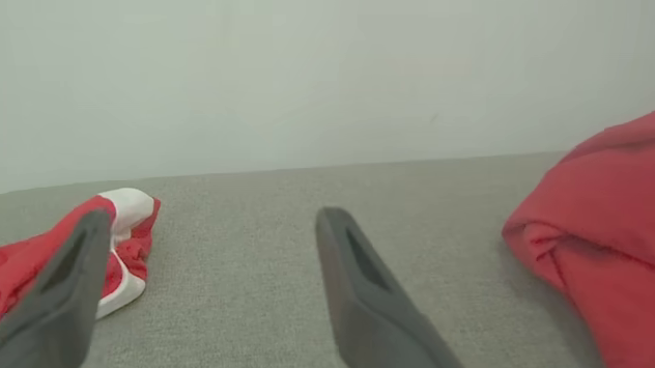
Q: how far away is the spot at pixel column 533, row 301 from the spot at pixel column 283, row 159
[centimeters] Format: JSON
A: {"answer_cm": 41.1}
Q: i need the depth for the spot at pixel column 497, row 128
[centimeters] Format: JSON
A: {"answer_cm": 74.1}
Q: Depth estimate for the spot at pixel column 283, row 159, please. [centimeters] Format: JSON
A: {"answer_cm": 68.2}
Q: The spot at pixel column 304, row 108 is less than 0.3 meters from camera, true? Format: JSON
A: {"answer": false}
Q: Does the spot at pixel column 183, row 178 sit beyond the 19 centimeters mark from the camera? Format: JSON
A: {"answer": true}
